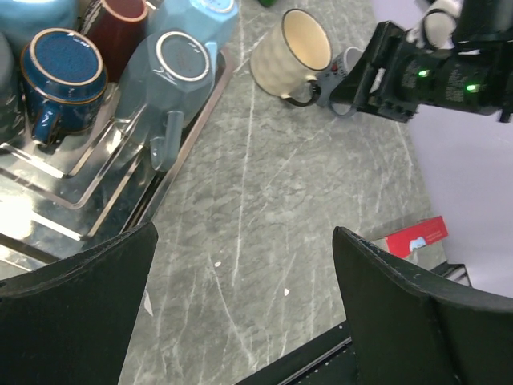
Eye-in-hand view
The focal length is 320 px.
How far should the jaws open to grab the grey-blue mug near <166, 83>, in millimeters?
Probably around 73 millimeters.
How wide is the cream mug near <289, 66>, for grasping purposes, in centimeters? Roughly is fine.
Probably around 9 centimeters.
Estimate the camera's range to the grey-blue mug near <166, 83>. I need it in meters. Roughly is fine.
Somewhere near 0.26 meters.
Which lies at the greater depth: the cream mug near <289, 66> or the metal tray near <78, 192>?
The cream mug is the farther one.
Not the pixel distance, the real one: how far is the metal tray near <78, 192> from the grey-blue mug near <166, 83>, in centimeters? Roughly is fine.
I get 14 centimeters.
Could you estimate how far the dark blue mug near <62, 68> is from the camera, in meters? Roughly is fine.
The dark blue mug near <62, 68> sits about 0.24 meters away.
